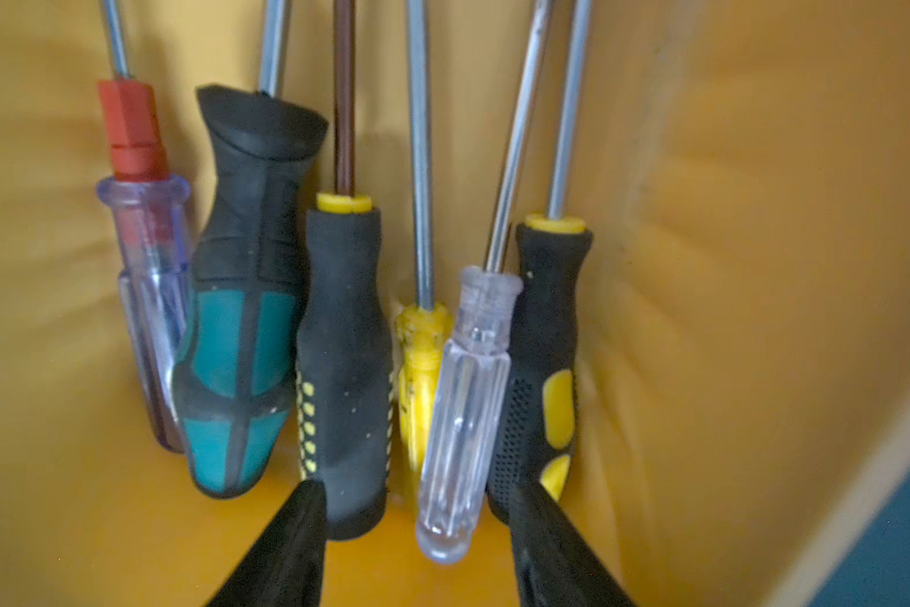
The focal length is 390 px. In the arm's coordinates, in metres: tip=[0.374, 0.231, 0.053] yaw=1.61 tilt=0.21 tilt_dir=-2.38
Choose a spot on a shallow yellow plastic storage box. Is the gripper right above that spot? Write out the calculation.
Shallow yellow plastic storage box: at (75, 500)
Going straight down, the gripper lands at: (413, 450)
Error right in the picture: about -0.088 m
Error up in the picture: about -0.006 m
Picture right, in the arm's axes = (cos(yaw), sin(yaw)) = (cos(1.61), sin(1.61)) = (-0.039, 0.999)
Picture up, in the arm's axes = (-sin(yaw), cos(yaw)) = (-0.999, -0.039)
Move = error right * picture right + error up * picture up = -0.088 * (-0.039, 0.999) + (-0.006) * (-0.999, -0.039) = (0.009, -0.088) m
Target = tip + move = (0.374, 0.231) + (0.009, -0.088) = (0.383, 0.143) m
Distance to move = sqrt(0.009^2 + (-0.088)^2) = 0.088 m
Lined up (within 0.02 m)? 0.088 >= 0.02, so no
